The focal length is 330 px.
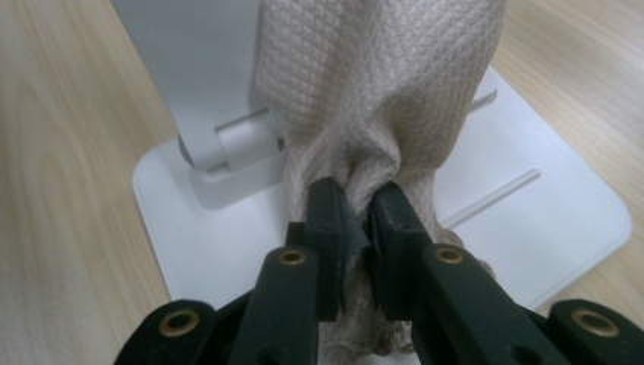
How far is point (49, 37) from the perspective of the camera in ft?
0.589

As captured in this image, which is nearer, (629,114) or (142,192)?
(142,192)

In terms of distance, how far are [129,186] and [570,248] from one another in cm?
17.8

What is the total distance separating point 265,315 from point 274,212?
0.221 ft

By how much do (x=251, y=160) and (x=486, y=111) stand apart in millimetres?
107

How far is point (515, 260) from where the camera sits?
4.71 inches

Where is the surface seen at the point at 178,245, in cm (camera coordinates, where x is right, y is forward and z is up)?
(-4.9, 11.4, -2.2)

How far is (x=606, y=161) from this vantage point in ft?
0.526

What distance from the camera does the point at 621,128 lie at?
171mm

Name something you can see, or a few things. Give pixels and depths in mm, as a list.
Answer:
- base plate (532, 228): 125 mm
- beige quilted-texture cloth (380, 84): 76 mm

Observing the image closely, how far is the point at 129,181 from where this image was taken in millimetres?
142

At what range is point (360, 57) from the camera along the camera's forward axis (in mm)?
77

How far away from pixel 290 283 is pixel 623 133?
0.200 m

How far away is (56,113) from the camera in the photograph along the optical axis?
15.7 centimetres

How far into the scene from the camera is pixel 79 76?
16.8 cm

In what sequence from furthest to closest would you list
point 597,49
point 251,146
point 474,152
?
point 597,49 → point 474,152 → point 251,146

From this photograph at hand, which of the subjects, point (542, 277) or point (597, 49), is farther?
point (597, 49)

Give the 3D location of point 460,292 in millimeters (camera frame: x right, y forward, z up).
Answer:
(25, 58, -20)
